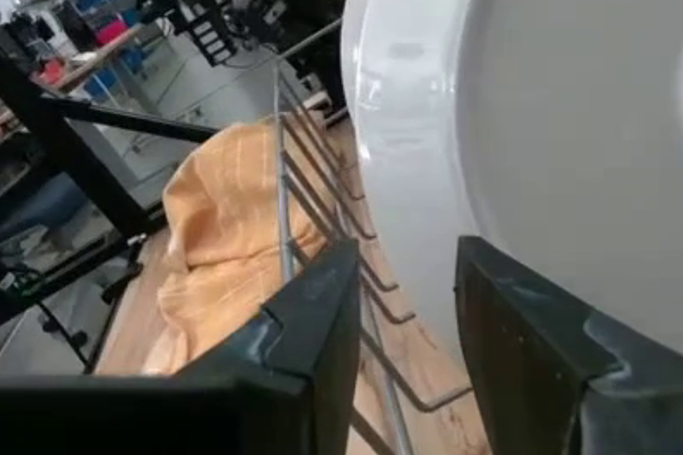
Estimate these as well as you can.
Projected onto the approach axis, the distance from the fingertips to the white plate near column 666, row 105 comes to 32 mm.
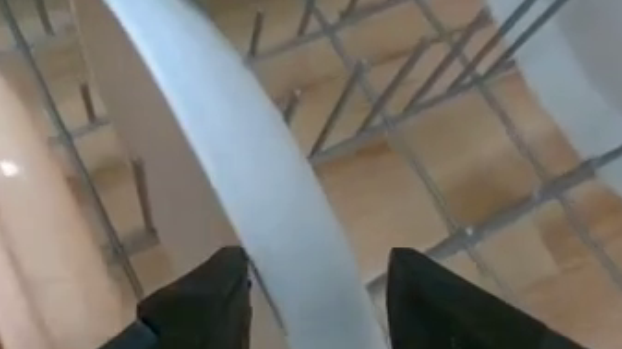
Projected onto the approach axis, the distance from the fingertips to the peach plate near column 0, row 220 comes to 19 mm.
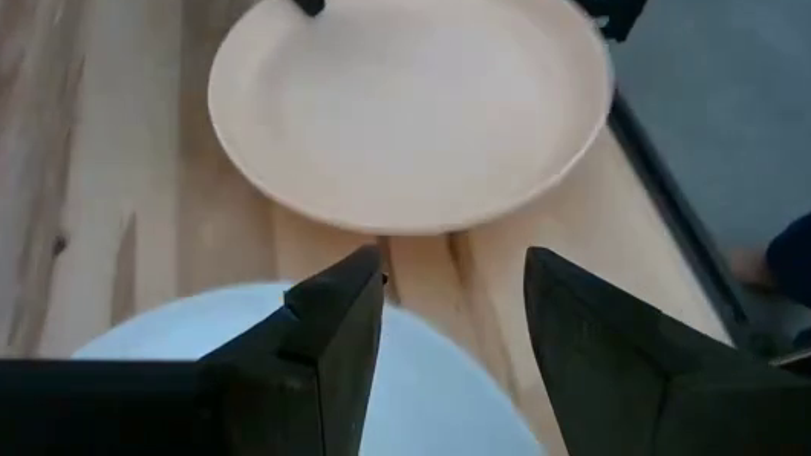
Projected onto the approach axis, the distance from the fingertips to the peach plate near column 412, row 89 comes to 194 mm.
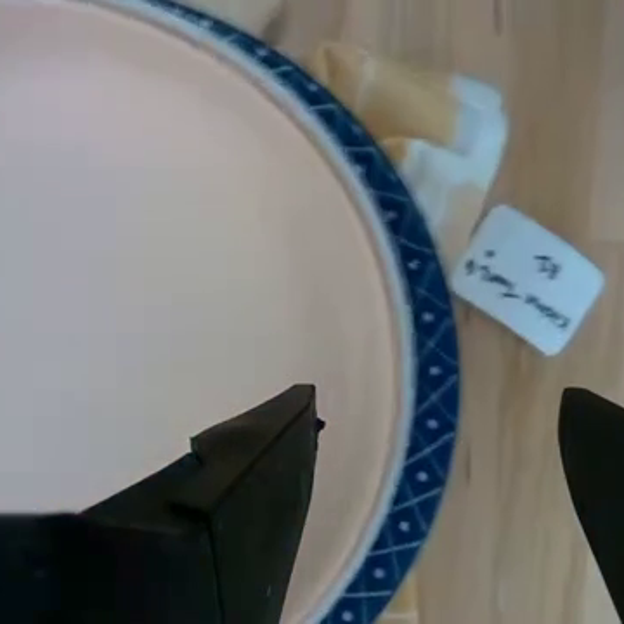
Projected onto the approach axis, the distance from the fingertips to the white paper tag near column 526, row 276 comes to 98 mm.
